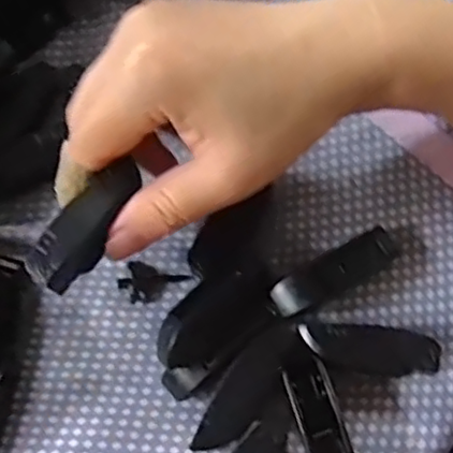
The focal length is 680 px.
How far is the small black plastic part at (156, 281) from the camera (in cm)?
28.7
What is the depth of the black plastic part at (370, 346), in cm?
26.6
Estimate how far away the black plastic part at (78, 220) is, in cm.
24.9
